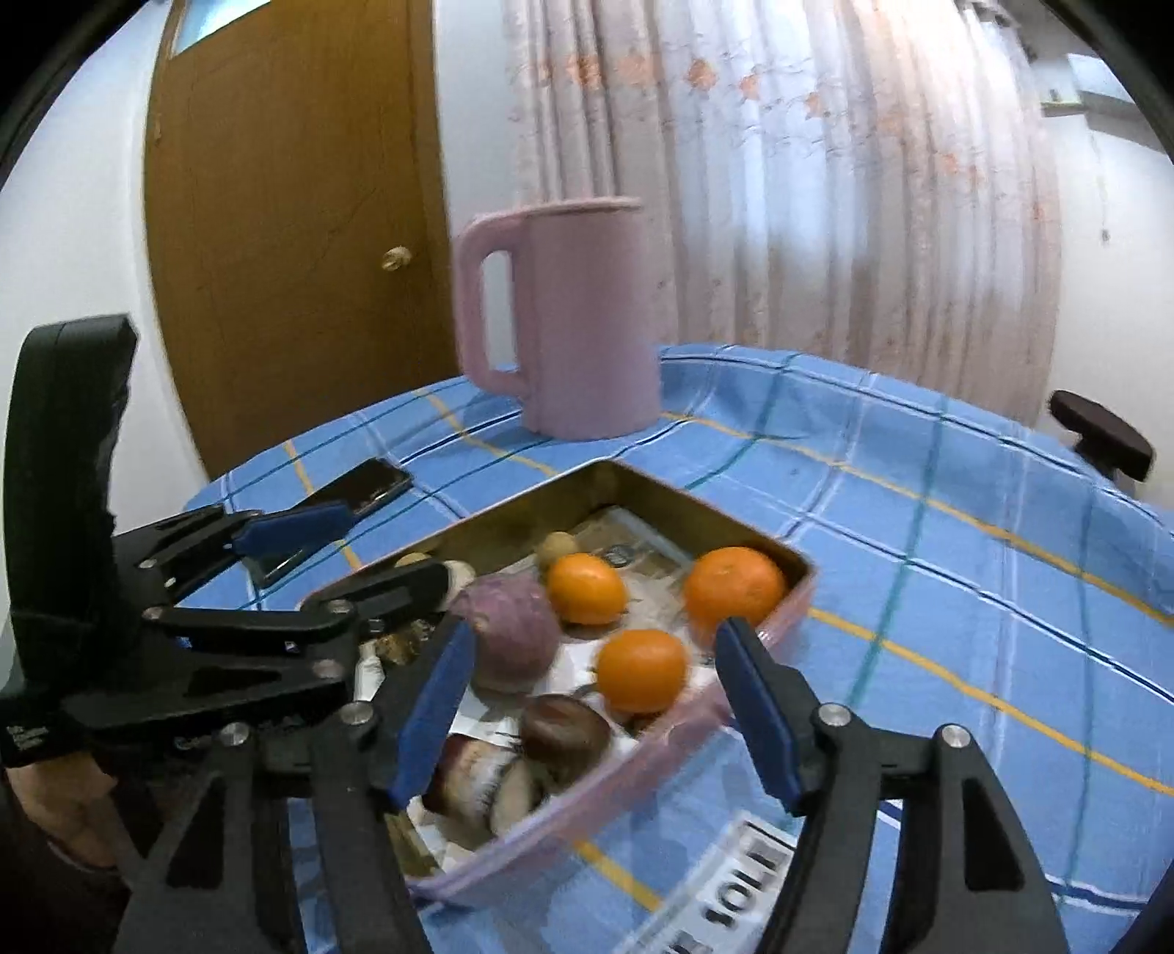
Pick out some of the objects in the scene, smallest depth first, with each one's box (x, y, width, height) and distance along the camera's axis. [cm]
- brown chestnut: [519, 694, 93, 97]; 12.7 cm
- orange fruit: [596, 630, 93, 85]; 15.9 cm
- purple onion: [451, 574, 111, 119]; 16.6 cm
- orange fruit: [682, 547, 106, 102]; 18.7 cm
- orange fruit: [546, 553, 82, 72]; 20.6 cm
- small green round fruit: [536, 531, 44, 44]; 24.3 cm
- pink rectangular tray: [359, 461, 456, 446]; 24.4 cm
- pink pitcher: [453, 197, 207, 243]; 36.8 cm

